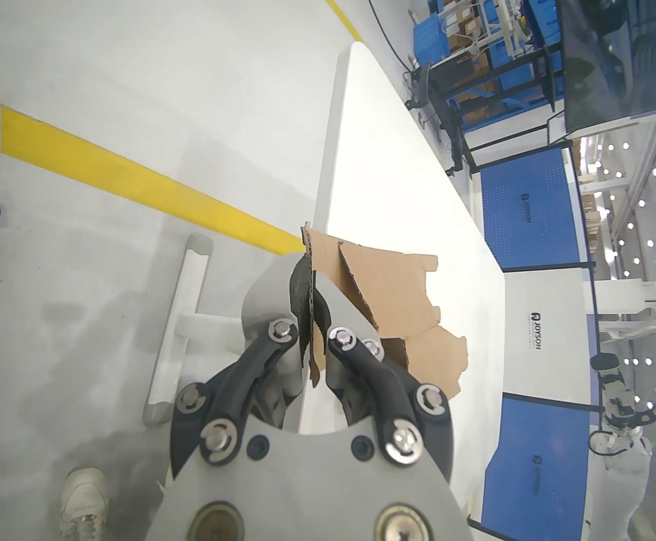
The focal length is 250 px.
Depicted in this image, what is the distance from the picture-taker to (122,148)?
0.58 m

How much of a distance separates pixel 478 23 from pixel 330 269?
129.80 inches

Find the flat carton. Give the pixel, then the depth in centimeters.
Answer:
[390, 300], 19.5 centimeters

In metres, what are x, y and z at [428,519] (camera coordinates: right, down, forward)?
(0.023, 0.050, 0.046)

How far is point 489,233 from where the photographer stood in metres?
3.15

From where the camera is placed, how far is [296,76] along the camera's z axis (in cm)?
104.2

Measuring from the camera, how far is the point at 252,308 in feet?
0.33

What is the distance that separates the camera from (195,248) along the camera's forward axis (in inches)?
27.28

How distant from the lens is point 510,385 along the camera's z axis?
8.548 ft

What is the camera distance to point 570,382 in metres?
2.24

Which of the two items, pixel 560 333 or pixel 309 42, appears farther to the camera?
pixel 560 333

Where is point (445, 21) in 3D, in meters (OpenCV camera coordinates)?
(1.339, -2.585, 2.273)

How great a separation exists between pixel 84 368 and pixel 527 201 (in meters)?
4.13

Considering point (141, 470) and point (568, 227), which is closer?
point (141, 470)

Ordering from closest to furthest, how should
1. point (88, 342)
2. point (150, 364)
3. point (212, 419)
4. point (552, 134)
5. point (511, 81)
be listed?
point (212, 419)
point (88, 342)
point (150, 364)
point (511, 81)
point (552, 134)

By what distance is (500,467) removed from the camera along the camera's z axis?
2.49 metres

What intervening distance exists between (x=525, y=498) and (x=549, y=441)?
0.66 metres

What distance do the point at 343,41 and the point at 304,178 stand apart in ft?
3.30
